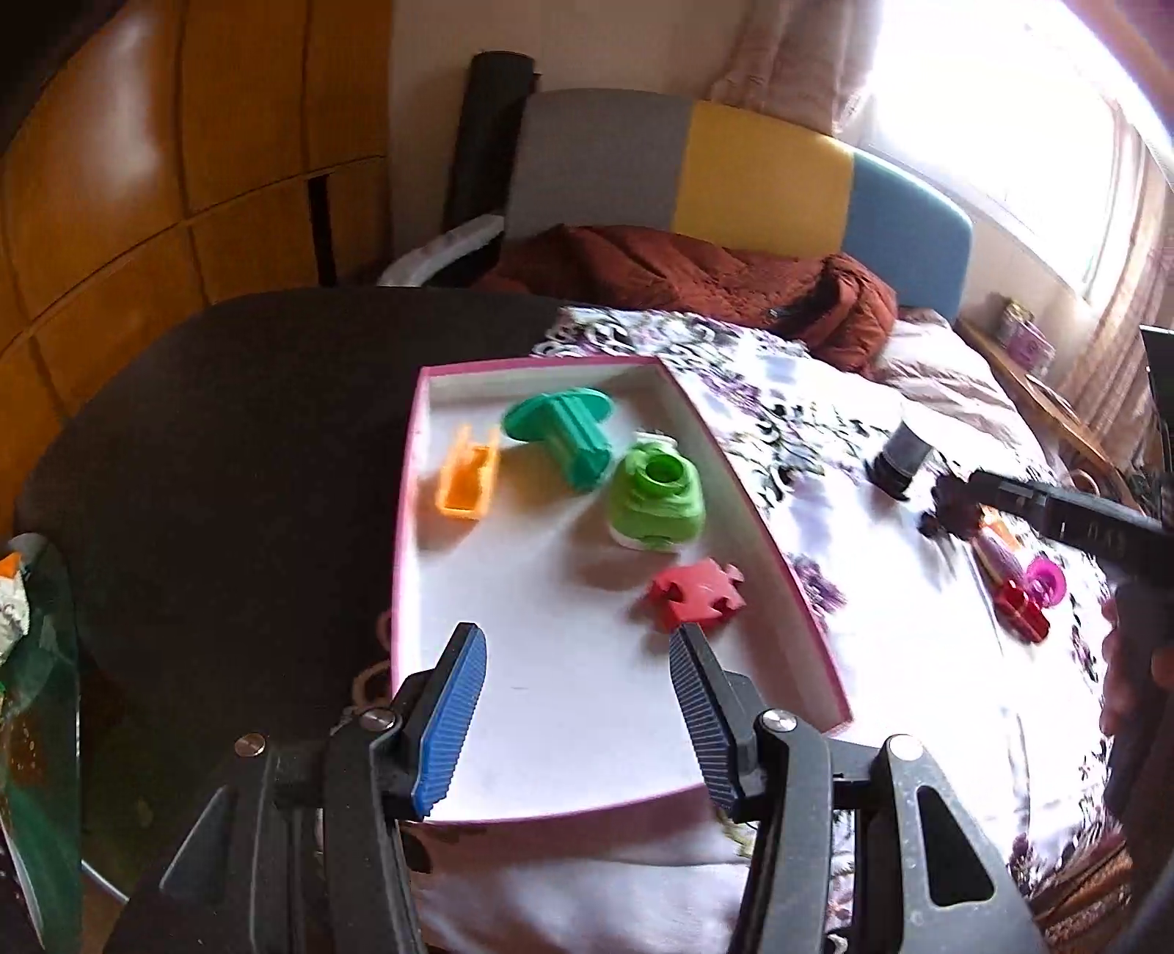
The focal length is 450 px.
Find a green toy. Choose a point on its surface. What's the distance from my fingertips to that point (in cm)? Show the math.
Where the fingertips would meet: at (576, 629), depth ≈ 13.1 cm
Green toy: at (654, 498), depth ≈ 22.8 cm
Forward = object depth - fingertip depth = 22.8 - 13.1 = 9.7 cm
Right of the fingertips ≈ 4.0 cm
Down from the fingertips ≈ -4.2 cm
Total distance = √(forward² + right² + down²) = √(9.7² + 4.0² + (-4.2)²) = 11.3 cm
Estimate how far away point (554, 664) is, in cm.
20.2
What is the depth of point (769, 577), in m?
0.222
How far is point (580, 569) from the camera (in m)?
0.239
